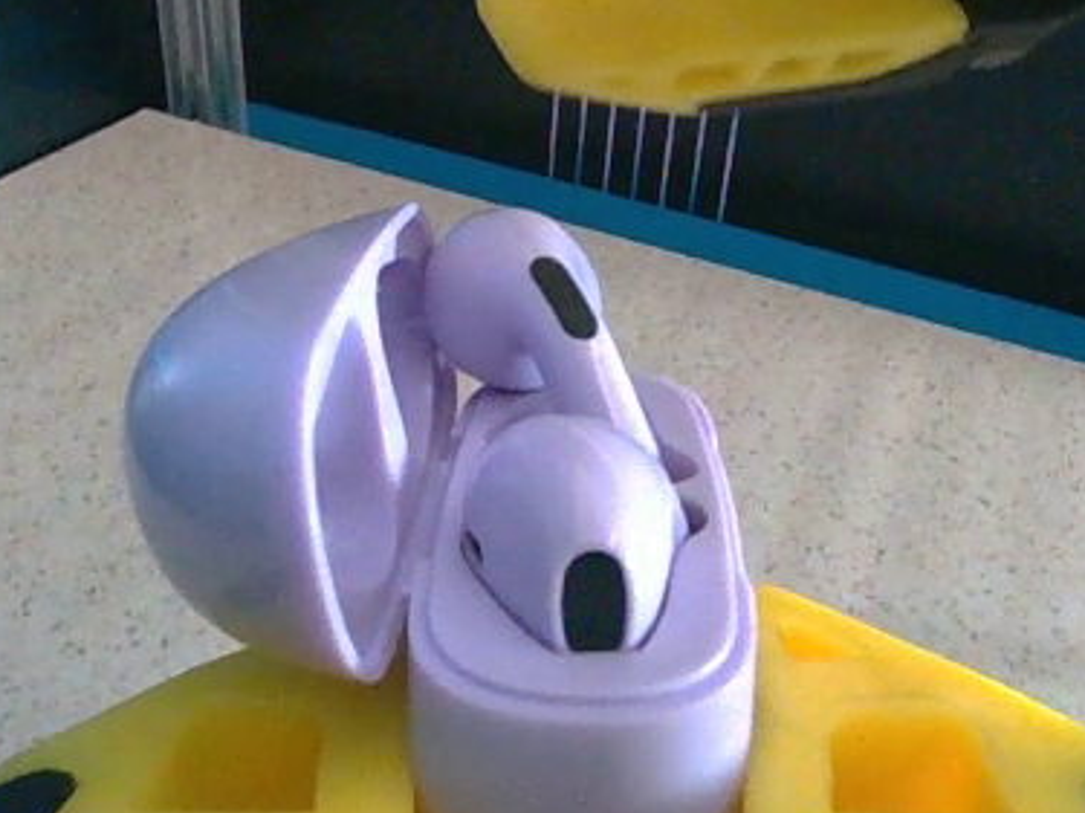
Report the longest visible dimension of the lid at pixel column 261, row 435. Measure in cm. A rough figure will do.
3 cm
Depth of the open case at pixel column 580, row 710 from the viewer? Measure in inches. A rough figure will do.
2 in
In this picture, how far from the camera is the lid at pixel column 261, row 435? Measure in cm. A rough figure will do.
7 cm
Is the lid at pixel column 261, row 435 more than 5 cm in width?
nope
